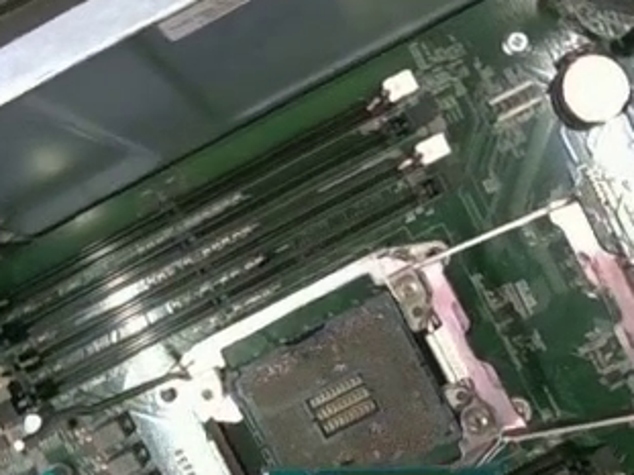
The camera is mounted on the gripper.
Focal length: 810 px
Question: What's the spatial distance between the point at (233, 321) and the open socket at (347, 388)? [centimetres] Return JSON.
Answer: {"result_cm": 4.1}

Question: Which one is deeper in the image, the point at (535, 64) or the point at (300, 471)? Return JSON.
Answer: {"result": "point at (535, 64)"}

Question: Distance of the open socket at (347, 388) from the lens? [centimetres] Return JSON.
Answer: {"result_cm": 25.1}

